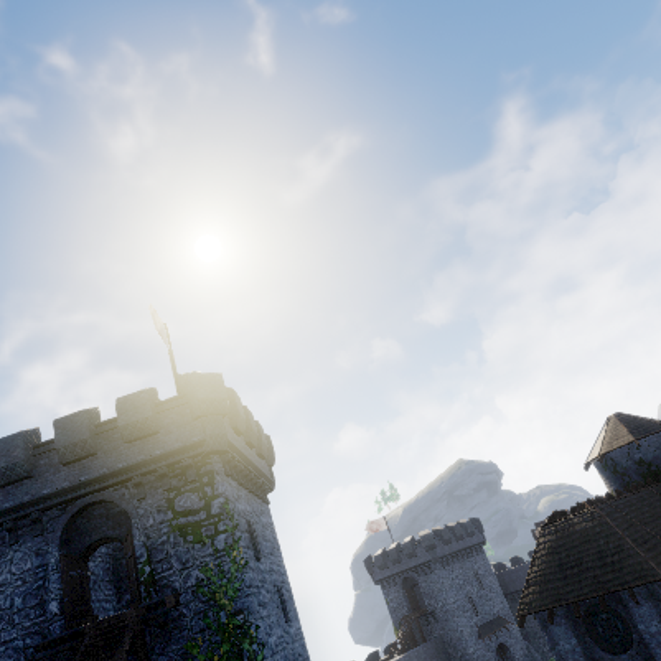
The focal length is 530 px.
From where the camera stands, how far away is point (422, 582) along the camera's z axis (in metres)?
61.2

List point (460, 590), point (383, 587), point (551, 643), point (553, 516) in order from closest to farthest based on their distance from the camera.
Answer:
1. point (551, 643)
2. point (553, 516)
3. point (460, 590)
4. point (383, 587)

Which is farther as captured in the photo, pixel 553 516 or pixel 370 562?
pixel 370 562

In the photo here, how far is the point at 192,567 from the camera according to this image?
18669 millimetres

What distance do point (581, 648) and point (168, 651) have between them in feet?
57.6

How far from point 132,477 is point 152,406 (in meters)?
2.74

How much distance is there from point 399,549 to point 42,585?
51.6 metres

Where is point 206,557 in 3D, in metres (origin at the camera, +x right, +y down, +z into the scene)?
(-4.43, 8.17, 18.77)

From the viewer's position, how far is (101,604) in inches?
946

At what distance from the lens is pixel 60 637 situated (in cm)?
1760

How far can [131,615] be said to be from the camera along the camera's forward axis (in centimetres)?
1736

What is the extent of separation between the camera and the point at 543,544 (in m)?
26.0

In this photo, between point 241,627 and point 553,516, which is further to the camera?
point 553,516

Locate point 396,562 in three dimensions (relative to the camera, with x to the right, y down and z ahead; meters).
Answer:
(7.83, 27.91, 63.21)

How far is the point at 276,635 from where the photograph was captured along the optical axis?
2013 centimetres

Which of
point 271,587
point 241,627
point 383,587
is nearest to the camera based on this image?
point 241,627

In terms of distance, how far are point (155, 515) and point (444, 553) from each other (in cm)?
4961

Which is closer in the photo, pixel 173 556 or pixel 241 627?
pixel 241 627

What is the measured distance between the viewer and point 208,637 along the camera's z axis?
17.7m

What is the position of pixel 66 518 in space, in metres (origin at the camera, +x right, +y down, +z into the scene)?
(-9.97, 7.14, 19.75)

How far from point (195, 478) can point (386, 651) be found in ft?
167

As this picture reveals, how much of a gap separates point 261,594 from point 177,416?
24.6ft

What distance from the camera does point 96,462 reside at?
2018 cm
